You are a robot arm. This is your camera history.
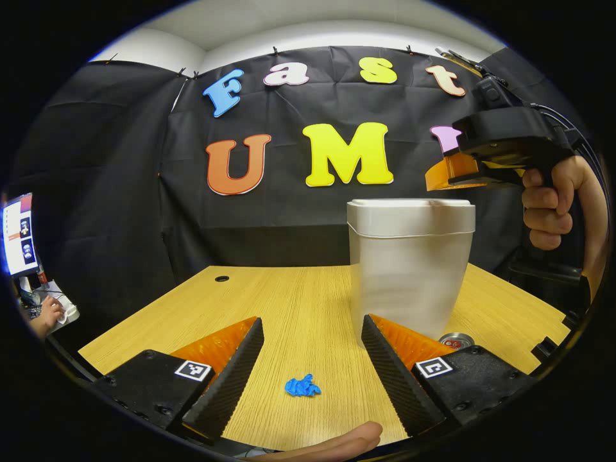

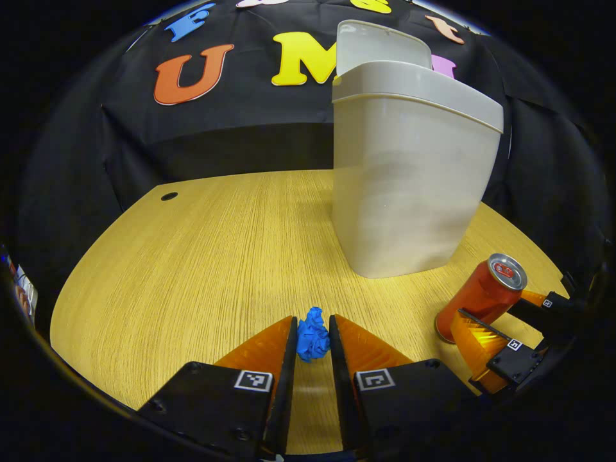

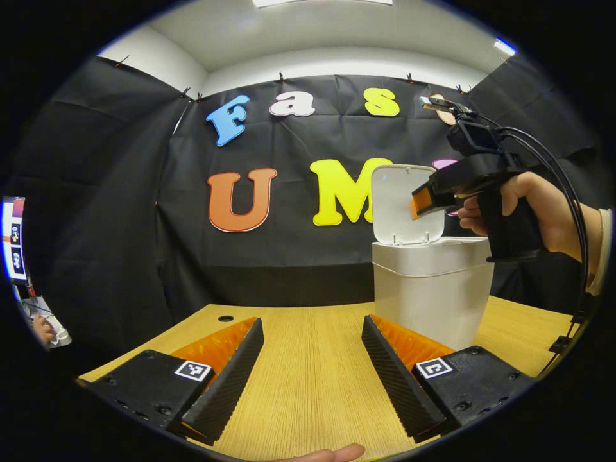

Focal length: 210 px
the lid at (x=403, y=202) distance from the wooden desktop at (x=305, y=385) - 46 cm.
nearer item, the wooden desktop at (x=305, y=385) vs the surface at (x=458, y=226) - The wooden desktop at (x=305, y=385).
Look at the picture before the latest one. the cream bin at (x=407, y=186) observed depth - 17 cm.
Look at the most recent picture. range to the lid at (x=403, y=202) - 40 cm.
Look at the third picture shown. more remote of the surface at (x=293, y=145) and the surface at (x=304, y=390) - The surface at (x=293, y=145).
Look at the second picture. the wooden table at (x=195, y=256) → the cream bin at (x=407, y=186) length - 32 cm.
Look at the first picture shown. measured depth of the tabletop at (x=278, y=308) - 45 cm.
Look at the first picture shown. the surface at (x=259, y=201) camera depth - 73 cm.
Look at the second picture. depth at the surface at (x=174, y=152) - 54 cm.
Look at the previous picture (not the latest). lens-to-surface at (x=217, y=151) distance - 57 cm.
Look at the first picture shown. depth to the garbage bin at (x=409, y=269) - 24 cm.
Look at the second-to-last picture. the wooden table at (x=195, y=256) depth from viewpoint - 30 cm.
